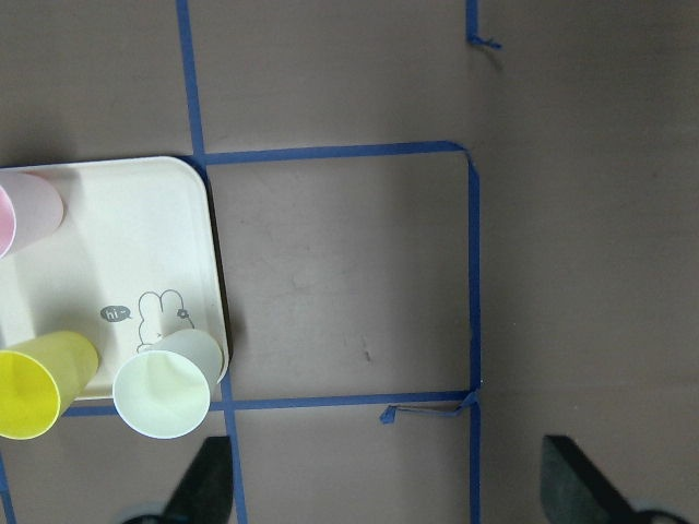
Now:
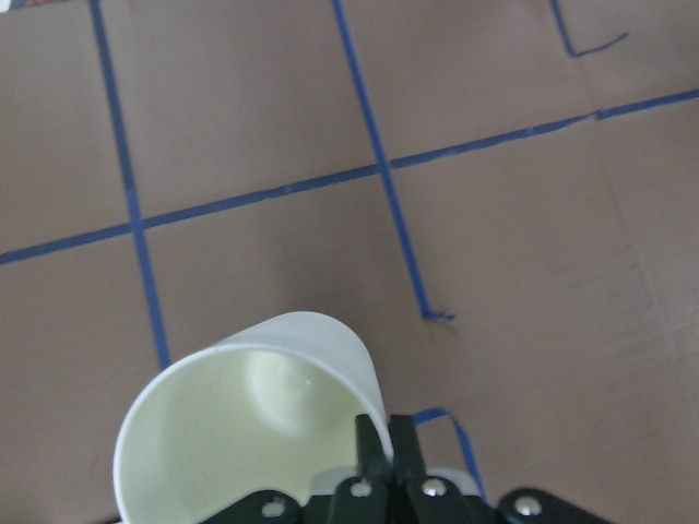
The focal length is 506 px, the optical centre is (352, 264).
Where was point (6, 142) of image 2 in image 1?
out of view
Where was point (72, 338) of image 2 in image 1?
out of view
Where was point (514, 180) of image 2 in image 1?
out of view
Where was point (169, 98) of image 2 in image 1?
out of view
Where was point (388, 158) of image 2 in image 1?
out of view
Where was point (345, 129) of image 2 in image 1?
out of view
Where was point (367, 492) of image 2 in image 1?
on the gripper
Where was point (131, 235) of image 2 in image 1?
out of view
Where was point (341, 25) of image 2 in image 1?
out of view
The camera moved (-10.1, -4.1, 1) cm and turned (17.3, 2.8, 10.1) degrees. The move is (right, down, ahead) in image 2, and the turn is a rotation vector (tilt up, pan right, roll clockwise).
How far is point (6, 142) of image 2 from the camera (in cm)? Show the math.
In image 1: out of view, so can't triangulate
Depth by eye ≈ 43.9 cm
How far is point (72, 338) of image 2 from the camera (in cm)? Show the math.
In image 1: out of view, so can't triangulate
Depth by eye ≈ 42.7 cm
